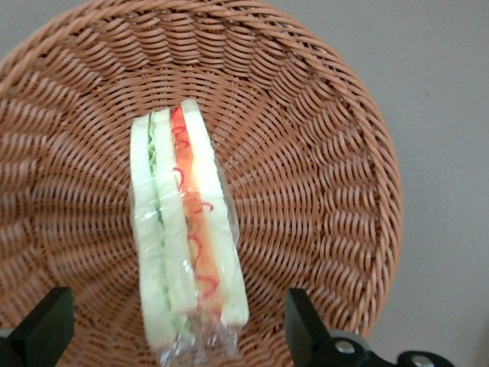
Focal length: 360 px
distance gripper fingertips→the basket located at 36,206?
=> 6.4 inches
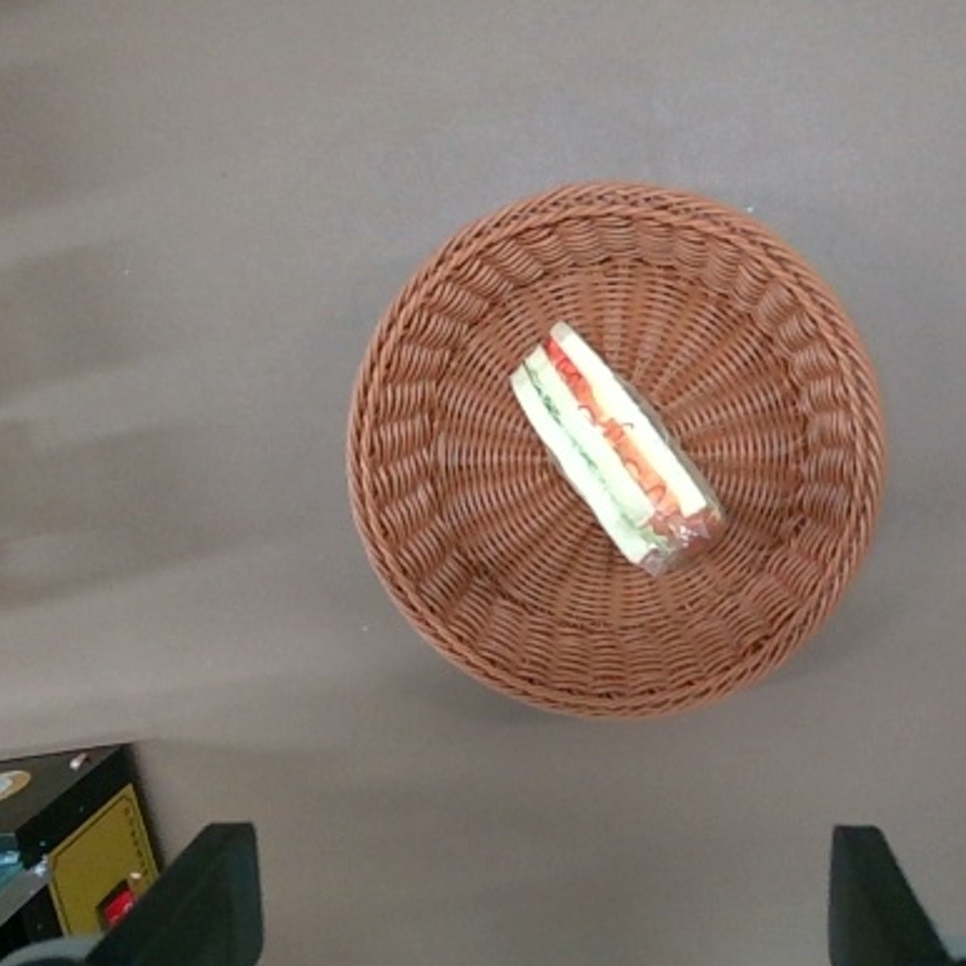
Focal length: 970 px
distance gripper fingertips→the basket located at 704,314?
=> 16.9 inches
